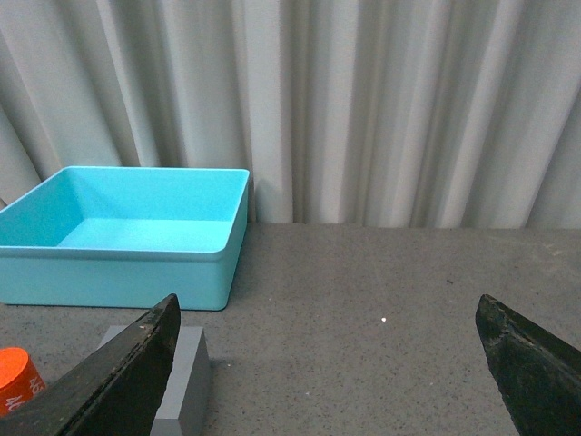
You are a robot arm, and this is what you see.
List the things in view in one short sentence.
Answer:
An open turquoise bin, an orange cylinder, a gray block, a gray curtain and two dark gripper fingers are in view above a brownish-gray surface.
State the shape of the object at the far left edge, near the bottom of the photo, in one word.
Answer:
Cylinder
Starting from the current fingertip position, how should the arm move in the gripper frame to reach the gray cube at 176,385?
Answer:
left: 10.0 centimeters; down: 18.8 centimeters; forward: 10.8 centimeters
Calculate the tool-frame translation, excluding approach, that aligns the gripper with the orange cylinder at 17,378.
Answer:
left: 23.0 centimeters; down: 18.5 centimeters
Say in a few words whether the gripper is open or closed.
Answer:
The gripper is open.
